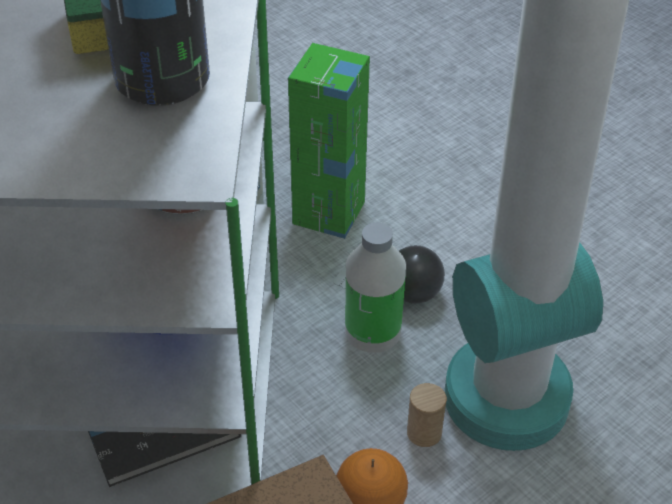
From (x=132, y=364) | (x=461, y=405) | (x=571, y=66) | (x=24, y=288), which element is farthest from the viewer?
(x=461, y=405)

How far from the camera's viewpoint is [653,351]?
45.95 inches

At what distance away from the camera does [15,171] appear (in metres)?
0.761

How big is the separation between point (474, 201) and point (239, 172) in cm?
44.5

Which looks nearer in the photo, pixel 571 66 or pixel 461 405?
pixel 571 66

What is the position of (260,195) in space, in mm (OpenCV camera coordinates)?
(-87, -65, 1270)

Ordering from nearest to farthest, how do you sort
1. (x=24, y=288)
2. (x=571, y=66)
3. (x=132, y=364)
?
(x=571, y=66) → (x=24, y=288) → (x=132, y=364)

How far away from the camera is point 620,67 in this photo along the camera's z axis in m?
1.515

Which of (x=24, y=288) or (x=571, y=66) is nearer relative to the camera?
(x=571, y=66)

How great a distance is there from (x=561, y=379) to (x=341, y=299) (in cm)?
25.9

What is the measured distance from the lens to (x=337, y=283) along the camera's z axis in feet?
4.039

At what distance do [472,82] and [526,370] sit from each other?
0.573 m

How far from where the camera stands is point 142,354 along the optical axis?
983mm

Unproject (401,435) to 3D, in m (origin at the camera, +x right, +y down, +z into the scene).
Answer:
(0.065, 0.181, 1.091)

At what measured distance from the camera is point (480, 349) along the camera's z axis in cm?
100.5

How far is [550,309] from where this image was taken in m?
0.965

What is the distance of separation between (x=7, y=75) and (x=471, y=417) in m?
0.531

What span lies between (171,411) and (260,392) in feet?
0.616

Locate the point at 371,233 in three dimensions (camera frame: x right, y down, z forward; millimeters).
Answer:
(35, -18, 1079)

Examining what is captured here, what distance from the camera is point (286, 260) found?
1.257 m

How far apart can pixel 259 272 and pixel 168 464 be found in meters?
0.203

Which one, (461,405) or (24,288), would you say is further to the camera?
(461,405)

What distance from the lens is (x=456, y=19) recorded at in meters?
1.594
